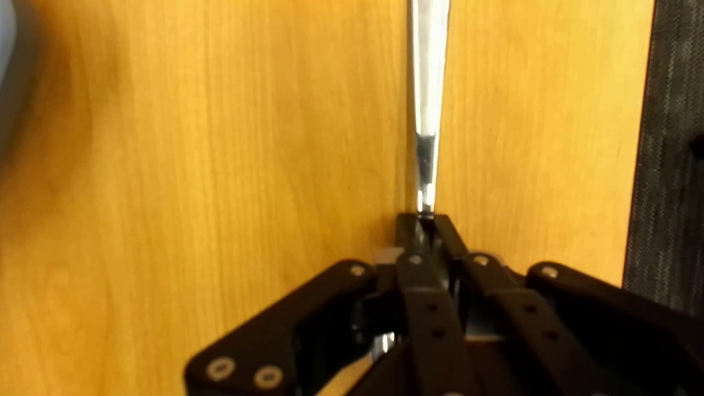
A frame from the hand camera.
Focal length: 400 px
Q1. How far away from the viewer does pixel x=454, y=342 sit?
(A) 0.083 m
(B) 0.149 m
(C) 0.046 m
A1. A

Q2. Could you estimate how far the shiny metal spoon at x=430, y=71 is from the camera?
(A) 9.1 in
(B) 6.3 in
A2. B

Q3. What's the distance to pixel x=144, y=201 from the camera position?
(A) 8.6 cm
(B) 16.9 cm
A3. B

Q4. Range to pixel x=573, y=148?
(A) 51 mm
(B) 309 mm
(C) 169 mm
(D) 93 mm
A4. C

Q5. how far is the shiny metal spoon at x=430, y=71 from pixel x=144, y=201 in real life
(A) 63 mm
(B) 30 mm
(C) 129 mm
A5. C

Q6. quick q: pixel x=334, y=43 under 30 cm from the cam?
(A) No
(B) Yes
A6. B

